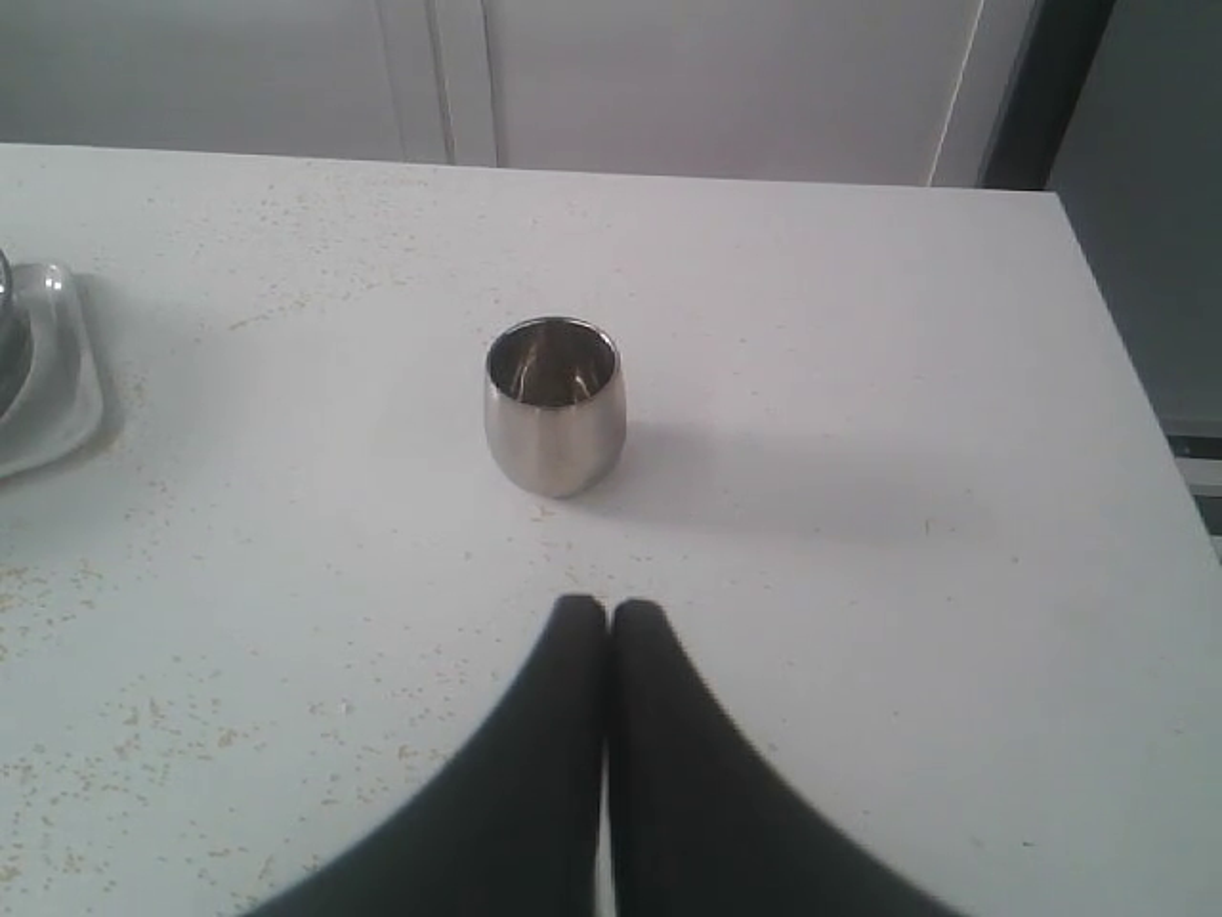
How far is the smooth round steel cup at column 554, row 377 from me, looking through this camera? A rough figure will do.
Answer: 50 centimetres
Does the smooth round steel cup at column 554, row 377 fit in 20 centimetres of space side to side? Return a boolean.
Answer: True
